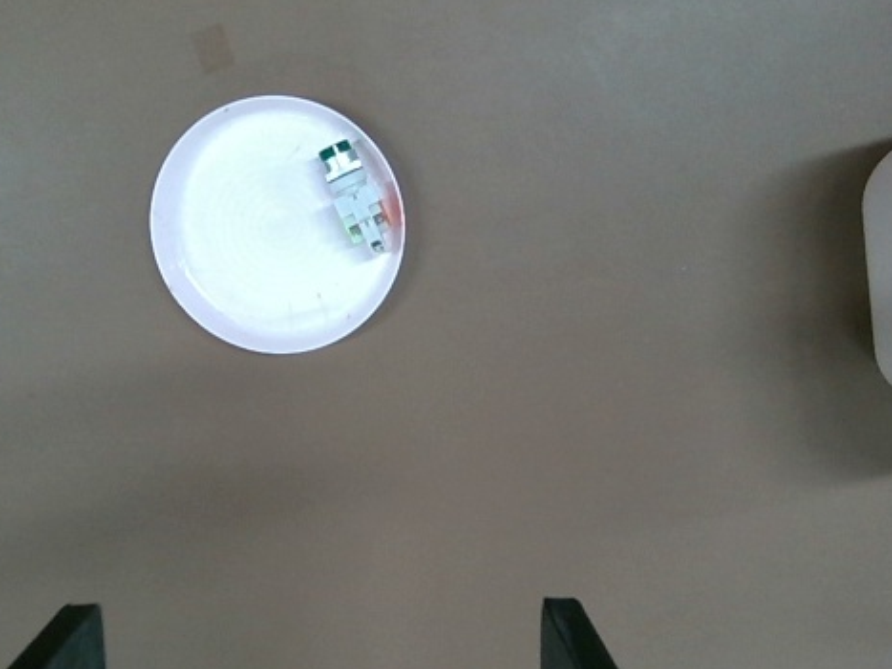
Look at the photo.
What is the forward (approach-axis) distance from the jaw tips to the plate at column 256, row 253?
about 40.0 cm
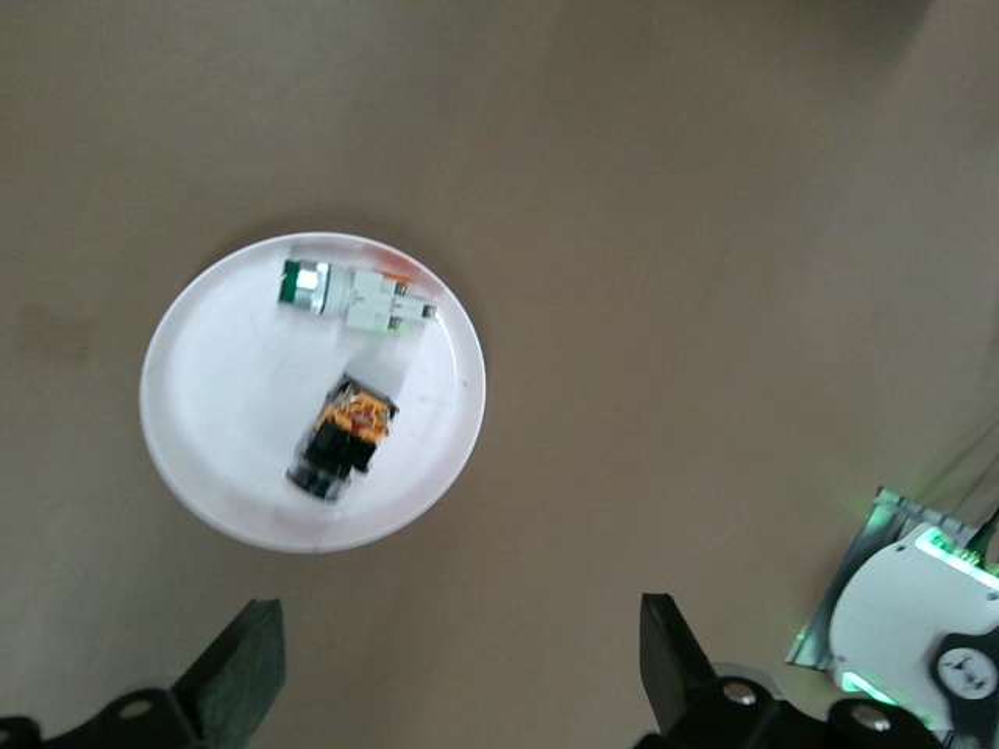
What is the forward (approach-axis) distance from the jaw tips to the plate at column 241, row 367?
about 17.4 cm
